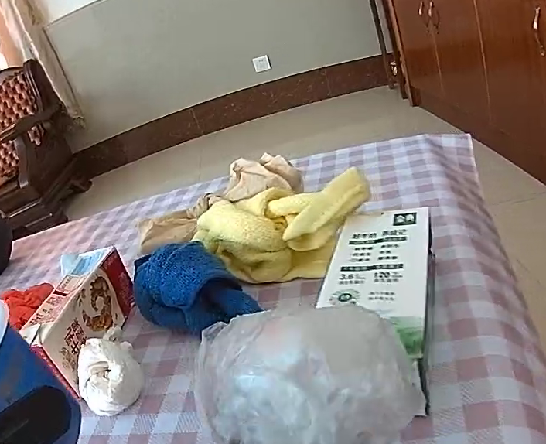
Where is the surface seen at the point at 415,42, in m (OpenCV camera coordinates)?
(0.586, -0.792, 1.878)

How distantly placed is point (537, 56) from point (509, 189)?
0.408 meters

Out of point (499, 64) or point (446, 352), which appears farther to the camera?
point (499, 64)

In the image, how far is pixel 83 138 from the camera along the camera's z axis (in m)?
2.657

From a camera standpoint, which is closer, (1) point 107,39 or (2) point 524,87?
(2) point 524,87

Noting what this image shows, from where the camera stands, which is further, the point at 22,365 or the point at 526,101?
the point at 526,101

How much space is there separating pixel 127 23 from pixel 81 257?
2.434m

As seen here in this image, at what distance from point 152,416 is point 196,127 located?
2.568m

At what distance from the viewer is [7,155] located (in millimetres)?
2369

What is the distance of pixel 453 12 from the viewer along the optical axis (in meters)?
1.436

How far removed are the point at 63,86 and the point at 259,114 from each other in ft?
3.765

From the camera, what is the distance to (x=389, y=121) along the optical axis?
205.6cm

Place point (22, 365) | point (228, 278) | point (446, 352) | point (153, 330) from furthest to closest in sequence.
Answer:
1. point (153, 330)
2. point (228, 278)
3. point (446, 352)
4. point (22, 365)

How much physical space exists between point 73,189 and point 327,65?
5.106 ft

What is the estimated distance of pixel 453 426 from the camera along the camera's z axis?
7.01 inches

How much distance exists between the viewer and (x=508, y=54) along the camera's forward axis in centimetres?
119.5

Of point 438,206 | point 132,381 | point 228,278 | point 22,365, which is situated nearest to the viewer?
point 22,365

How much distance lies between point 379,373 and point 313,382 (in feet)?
0.051

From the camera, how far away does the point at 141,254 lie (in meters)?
0.389

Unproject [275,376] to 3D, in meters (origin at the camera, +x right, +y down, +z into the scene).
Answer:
(0.001, 0.035, 0.106)

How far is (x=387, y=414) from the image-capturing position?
100 millimetres

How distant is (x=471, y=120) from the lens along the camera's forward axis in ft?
5.281

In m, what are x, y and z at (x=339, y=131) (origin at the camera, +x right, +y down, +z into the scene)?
(0.293, -0.415, 2.102)
